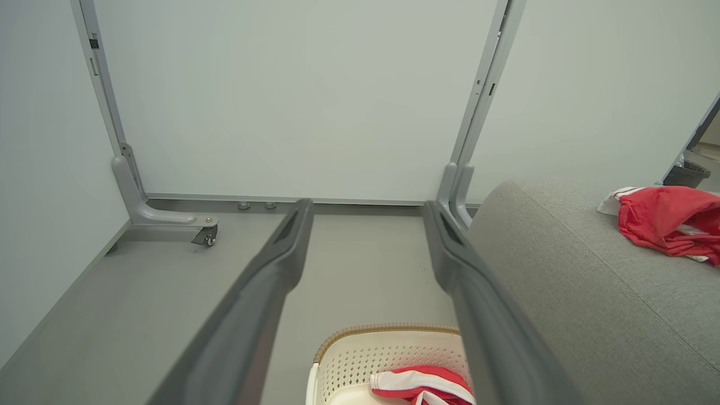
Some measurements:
[INFO] camera range to pixel (239, 65): 675 millimeters
[INFO] pixel (316, 310) depth (from camera): 647 millimeters
[INFO] pixel (520, 246) z distance from camera: 539 millimeters
[INFO] distance pixel (239, 65) to pixel (281, 345): 659 millimeters
